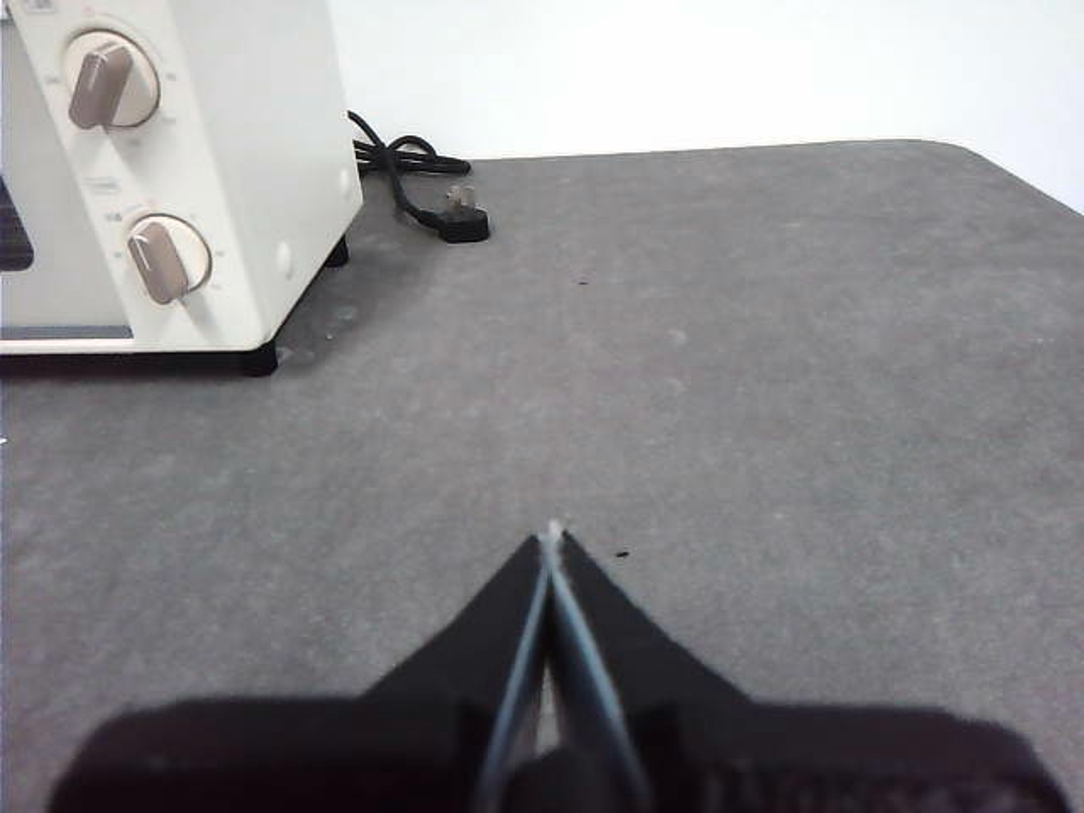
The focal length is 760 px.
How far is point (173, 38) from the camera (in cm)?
29.9
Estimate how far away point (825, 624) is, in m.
0.26
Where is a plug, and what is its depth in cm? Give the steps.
Pixel: (464, 224)
Edge pixels: (442, 214), (486, 214)
Apparent size = 486 - 442 = 44 px
True size: about 3.3 cm
Depth = focal length * true size / apparent size = 760 * 3.3 / 44 = 57.0 cm
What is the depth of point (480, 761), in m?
0.07
